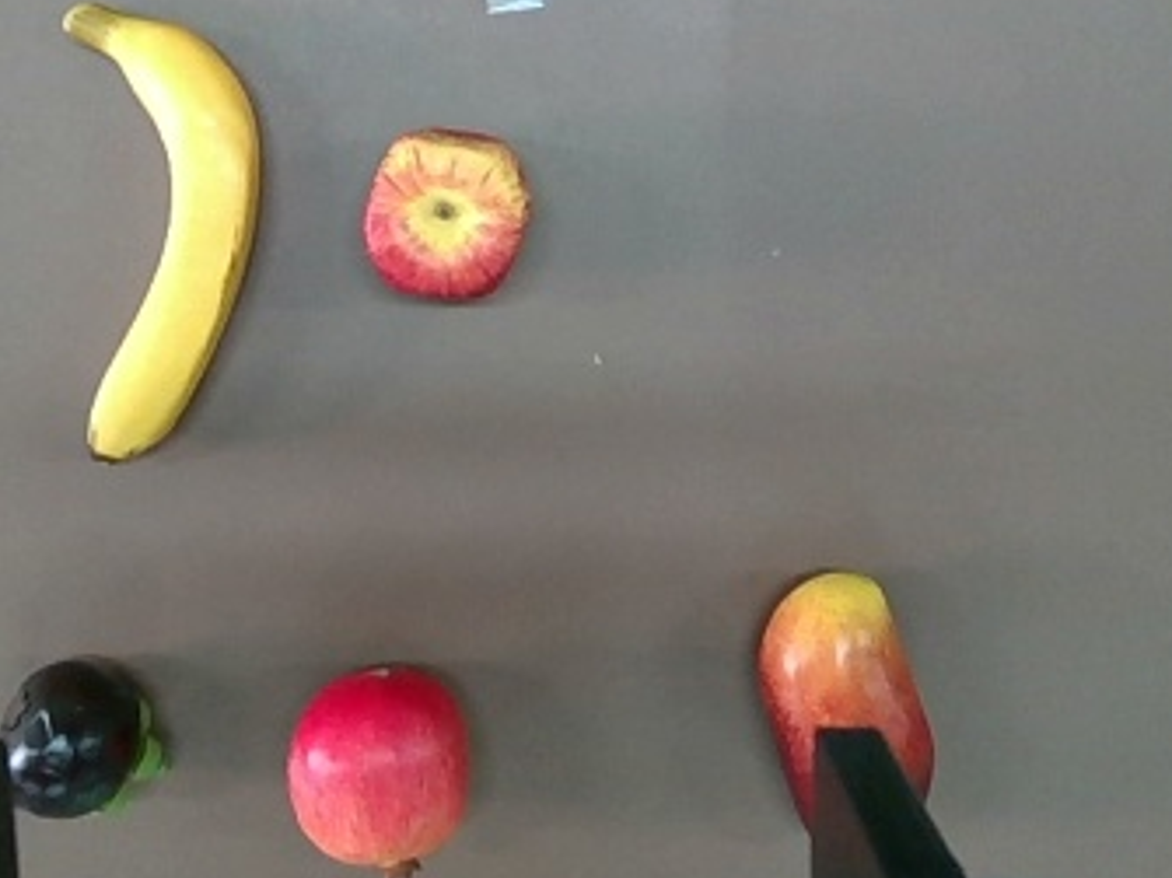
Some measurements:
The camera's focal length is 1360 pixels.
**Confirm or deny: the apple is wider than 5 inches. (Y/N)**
N

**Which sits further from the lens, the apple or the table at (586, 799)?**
That's the table.

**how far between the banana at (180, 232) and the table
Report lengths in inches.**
About 12.2 inches, straight-line.

